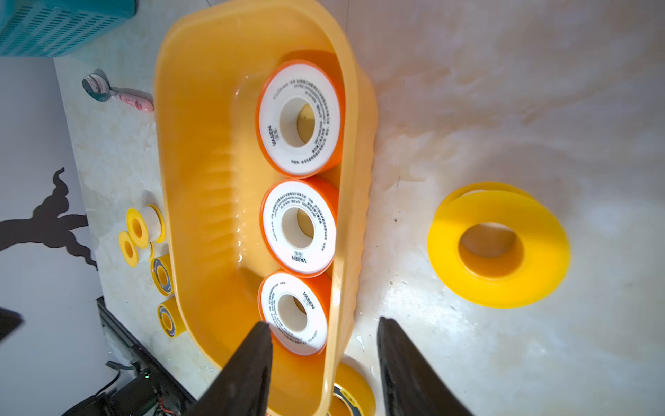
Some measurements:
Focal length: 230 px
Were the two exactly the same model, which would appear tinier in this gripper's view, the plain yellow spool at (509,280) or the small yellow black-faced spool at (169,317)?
the small yellow black-faced spool

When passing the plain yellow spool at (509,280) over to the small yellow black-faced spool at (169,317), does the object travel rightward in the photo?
no

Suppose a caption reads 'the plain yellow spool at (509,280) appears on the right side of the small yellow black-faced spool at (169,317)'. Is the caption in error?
no

